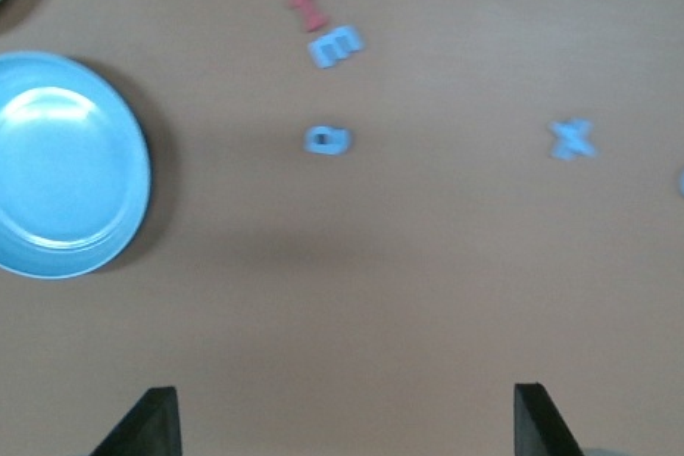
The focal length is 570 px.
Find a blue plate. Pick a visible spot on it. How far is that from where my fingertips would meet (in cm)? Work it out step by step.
Where the fingertips would meet: at (348, 393), depth: about 16.4 cm
Blue plate: at (37, 147), depth: about 50.6 cm
Ahead = object depth - fingertip depth = 50.6 - 16.4 = 34.2 cm
Right of the fingertips: about -30.2 cm
Down from the fingertips: about -9.4 cm
Total distance = sqrt(ahead^2 + right^2 + down^2) = sqrt(34.2^2 + (-30.2)^2 + (-9.4)^2) = 46.6 cm
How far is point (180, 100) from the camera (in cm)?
49.8
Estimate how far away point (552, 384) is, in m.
0.525
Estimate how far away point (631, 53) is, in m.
0.471
